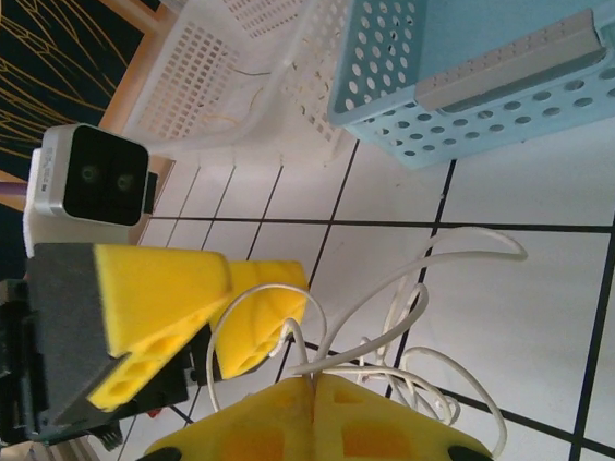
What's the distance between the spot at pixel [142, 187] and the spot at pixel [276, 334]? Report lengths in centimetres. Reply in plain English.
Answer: It comes to 9.9 cm.
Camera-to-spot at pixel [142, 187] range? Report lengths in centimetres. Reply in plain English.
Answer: Depth: 21.3 cm.
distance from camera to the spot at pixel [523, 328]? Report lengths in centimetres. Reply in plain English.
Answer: About 21.9 cm from the camera.
